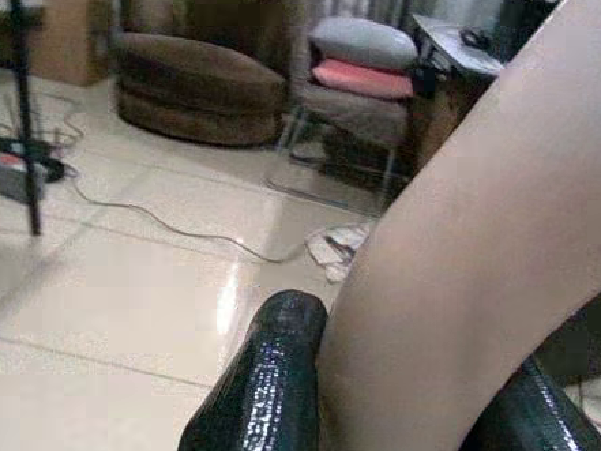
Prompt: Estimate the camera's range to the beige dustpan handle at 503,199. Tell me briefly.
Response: Close to 5.8 centimetres.

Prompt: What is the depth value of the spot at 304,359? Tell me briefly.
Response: About 7.2 centimetres from the camera.

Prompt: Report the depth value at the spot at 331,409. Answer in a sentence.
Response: It's 6.9 centimetres away.

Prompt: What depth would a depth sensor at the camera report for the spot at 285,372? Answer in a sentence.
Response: The spot at 285,372 sits about 6.8 centimetres away.

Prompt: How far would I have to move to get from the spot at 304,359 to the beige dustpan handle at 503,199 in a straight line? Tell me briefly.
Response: About 3.2 centimetres.

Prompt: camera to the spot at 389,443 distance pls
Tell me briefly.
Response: 6.5 centimetres from the camera.

